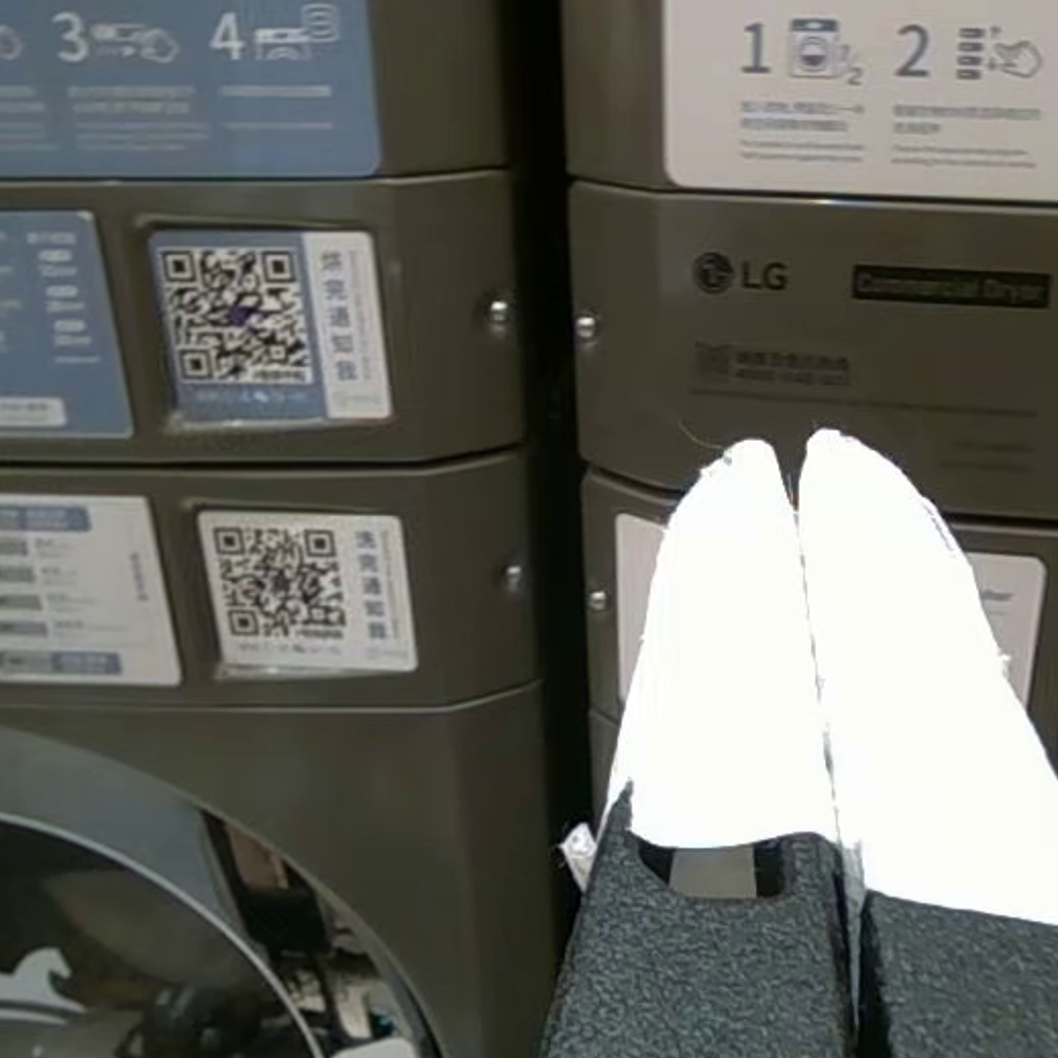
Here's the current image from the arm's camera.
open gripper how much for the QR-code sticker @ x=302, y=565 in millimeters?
97 millimetres.

